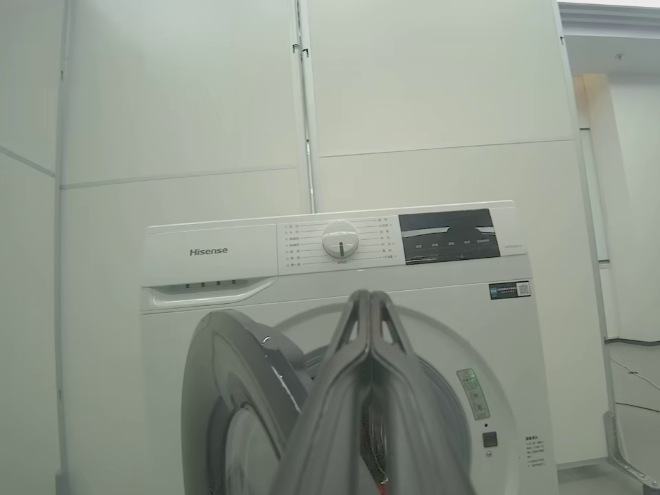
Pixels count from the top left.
the spot at pixel x=171, y=247/the spot at pixel x=467, y=63 farther from lens	the spot at pixel x=467, y=63
camera-to-spot at pixel x=68, y=316 distance	98.6 cm
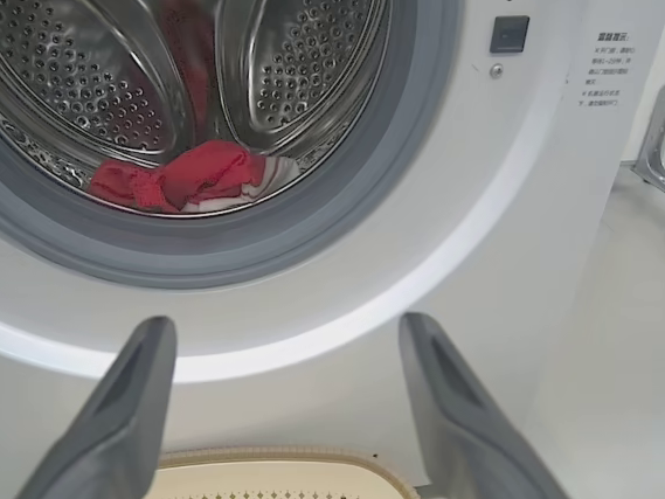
the spot at pixel x=275, y=209/the spot at pixel x=658, y=402 farther from lens	the spot at pixel x=658, y=402
camera-to-basket located at x=290, y=463 distance	44.1 cm
